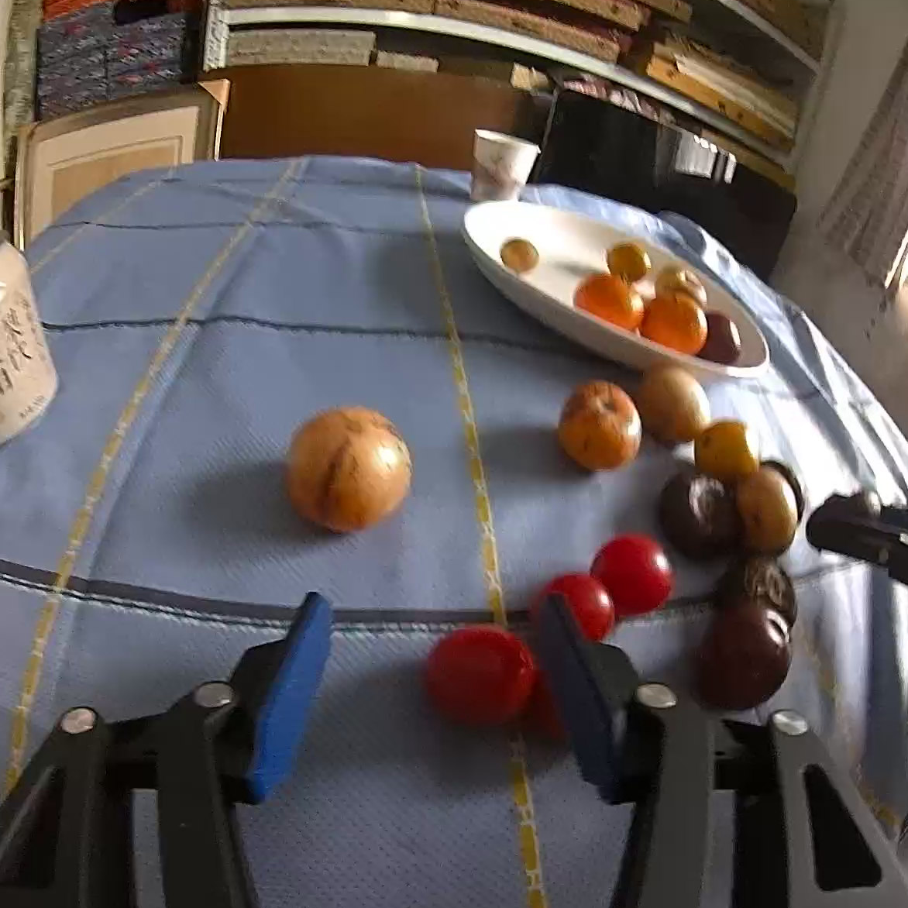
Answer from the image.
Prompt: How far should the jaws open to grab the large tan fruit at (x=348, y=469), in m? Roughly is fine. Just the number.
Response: 0.04

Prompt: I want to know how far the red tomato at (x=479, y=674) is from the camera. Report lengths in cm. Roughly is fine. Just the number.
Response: 12

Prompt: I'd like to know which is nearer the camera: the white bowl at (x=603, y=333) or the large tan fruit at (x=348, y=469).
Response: large tan fruit

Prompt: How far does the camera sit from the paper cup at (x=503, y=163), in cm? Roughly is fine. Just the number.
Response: 43

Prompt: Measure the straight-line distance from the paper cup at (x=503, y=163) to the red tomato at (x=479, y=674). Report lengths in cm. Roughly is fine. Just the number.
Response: 51

